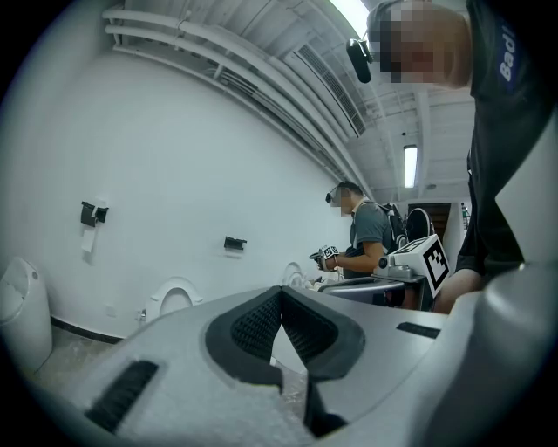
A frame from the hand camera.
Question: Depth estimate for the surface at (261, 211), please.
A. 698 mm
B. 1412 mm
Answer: B.

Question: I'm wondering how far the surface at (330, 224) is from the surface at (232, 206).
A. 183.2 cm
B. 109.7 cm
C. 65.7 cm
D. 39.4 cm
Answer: A.

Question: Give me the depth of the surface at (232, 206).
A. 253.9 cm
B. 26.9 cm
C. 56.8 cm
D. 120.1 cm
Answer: D.

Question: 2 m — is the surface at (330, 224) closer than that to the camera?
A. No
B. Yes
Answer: A.

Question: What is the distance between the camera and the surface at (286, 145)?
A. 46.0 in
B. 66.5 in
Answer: B.

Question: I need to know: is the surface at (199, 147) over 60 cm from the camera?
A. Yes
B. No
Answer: A.

